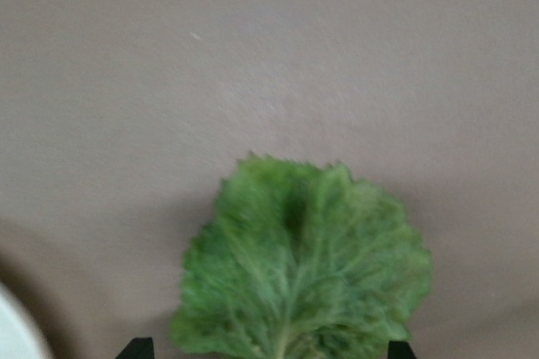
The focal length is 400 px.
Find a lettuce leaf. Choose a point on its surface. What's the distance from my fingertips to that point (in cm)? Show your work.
Where the fingertips would meet: at (274, 350), depth ≈ 16.4 cm
Lettuce leaf: at (299, 272), depth ≈ 19.0 cm
Forward = object depth - fingertip depth = 19.0 - 16.4 = 2.6 cm
Right of the fingertips ≈ 1.0 cm
Down from the fingertips ≈ -2.8 cm
Total distance = √(forward² + right² + down²) = √(2.6² + 1.0² + (-2.8)²) = 3.9 cm
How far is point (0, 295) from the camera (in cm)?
18.7
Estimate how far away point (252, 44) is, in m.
0.194
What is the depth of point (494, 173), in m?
0.203
